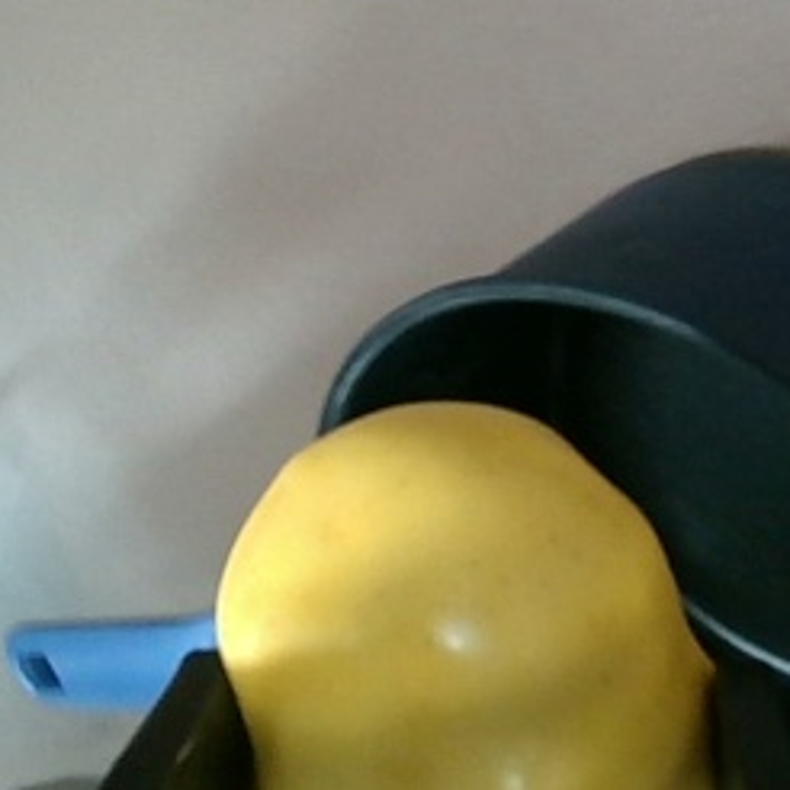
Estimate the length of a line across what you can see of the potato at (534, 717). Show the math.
Real size ≈ 5.3 cm
Edge pixels: (254, 760), (708, 691)
Size in the image = sqrt((708 - 254)^2 + (760 - 691)^2) = 459 px
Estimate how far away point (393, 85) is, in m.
0.350
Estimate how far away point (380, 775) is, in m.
0.134
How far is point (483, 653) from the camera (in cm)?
13.1
